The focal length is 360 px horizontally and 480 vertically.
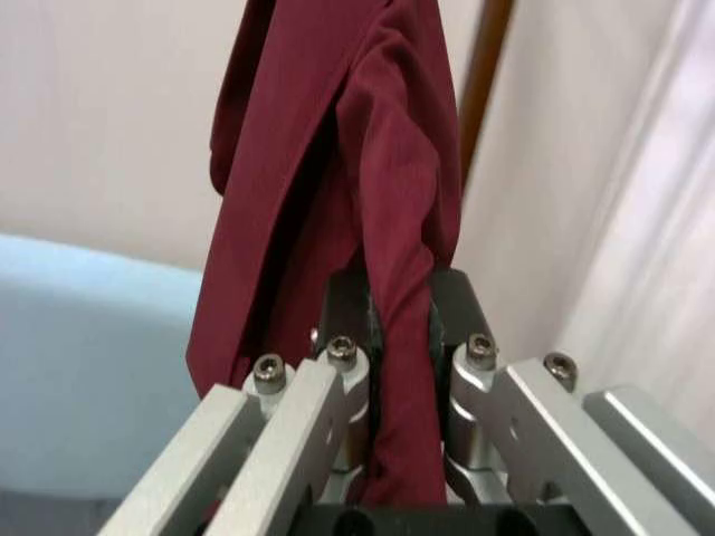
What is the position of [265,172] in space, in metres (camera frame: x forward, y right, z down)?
(0.142, -0.035, -0.029)

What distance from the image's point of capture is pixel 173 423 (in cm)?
71.7

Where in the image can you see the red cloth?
[403, 280]

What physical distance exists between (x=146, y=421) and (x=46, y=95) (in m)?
0.478

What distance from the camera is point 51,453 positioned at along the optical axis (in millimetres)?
757

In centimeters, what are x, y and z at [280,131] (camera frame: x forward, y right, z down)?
(13.7, -2.7, -4.0)

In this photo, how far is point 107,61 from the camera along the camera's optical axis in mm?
597

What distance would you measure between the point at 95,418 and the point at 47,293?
210 millimetres

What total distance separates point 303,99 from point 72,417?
852 millimetres

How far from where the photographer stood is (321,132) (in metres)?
0.135

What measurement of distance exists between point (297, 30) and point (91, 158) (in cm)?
68.4

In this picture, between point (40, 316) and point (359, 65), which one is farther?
point (40, 316)

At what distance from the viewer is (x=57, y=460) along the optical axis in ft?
2.501

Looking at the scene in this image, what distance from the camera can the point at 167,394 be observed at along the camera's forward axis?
0.707 metres

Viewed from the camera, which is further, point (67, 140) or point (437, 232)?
point (67, 140)

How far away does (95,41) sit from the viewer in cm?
58.6

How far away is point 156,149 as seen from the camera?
0.637m
